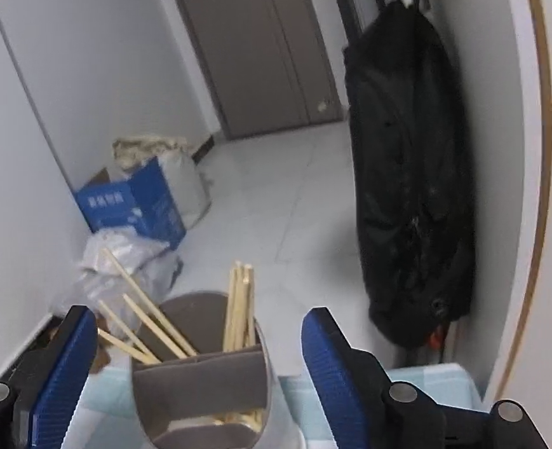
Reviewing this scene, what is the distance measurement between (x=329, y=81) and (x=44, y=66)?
167.7 cm

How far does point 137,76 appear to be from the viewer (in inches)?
74.03

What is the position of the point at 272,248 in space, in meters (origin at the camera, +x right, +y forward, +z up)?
(-0.013, 1.419, -0.086)

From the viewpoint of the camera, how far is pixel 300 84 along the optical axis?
2401 mm

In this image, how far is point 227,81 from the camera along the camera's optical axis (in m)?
2.479

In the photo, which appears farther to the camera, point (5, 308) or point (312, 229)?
point (312, 229)

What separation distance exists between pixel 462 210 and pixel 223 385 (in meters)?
0.332

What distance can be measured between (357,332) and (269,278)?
38.7 centimetres

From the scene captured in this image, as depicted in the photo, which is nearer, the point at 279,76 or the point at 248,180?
the point at 248,180

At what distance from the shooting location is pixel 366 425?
0.076m

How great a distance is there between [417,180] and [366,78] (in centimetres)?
12.2

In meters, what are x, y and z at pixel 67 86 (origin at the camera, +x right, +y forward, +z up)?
(-0.846, 1.382, 0.577)

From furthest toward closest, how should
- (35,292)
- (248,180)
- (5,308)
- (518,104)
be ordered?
(248,180)
(35,292)
(5,308)
(518,104)

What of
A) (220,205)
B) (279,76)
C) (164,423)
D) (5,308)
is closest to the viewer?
(164,423)

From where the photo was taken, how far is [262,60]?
2.359 meters

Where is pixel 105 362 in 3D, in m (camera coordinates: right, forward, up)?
(-0.499, 1.051, -0.423)

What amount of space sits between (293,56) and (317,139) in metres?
0.562

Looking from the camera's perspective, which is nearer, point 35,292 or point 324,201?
point 35,292

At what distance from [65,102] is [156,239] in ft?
2.238

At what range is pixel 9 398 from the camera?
6.5cm

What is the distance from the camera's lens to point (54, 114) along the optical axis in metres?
1.315

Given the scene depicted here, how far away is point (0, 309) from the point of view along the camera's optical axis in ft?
3.321

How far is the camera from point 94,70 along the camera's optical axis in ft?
5.089
